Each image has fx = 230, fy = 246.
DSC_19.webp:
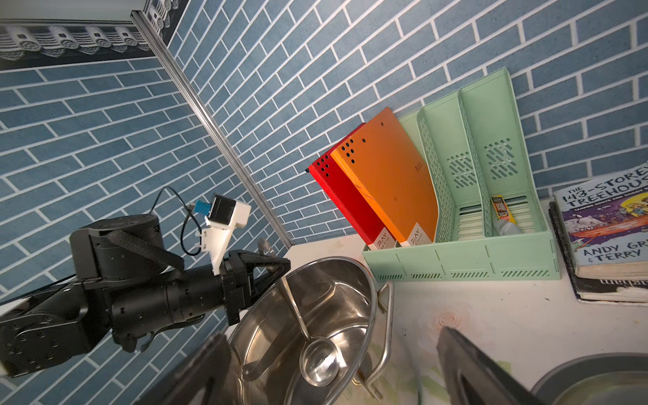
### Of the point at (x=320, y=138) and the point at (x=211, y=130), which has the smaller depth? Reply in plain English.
The point at (x=320, y=138) is closer.

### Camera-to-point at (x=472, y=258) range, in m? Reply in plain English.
Around 0.414 m.

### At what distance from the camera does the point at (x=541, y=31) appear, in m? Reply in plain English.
I'd estimate 0.399 m.

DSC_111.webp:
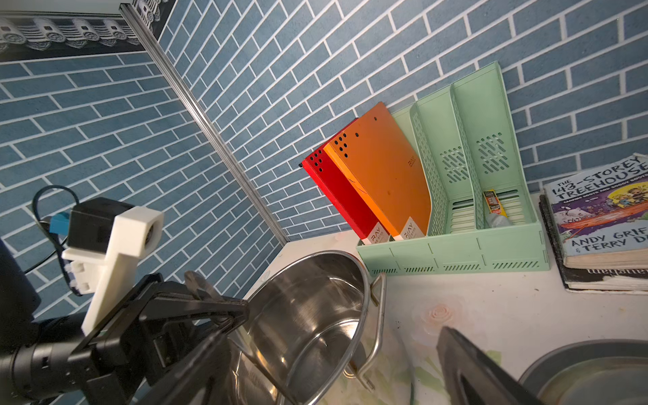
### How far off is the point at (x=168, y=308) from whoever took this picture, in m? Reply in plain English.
Close to 0.191 m.

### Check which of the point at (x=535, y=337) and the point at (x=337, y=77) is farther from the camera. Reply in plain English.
Looks like the point at (x=337, y=77).

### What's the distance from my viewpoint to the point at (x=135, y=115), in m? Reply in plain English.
The point at (x=135, y=115) sits about 0.734 m away.

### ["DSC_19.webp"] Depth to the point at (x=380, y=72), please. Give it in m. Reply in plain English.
I'd estimate 0.559 m.

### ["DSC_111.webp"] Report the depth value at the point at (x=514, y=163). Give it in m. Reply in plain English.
It's 0.483 m away.

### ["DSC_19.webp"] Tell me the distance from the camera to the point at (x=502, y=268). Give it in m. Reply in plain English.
That's 0.396 m.

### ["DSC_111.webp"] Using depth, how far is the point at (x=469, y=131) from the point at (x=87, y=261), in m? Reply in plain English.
Roughly 0.634 m.

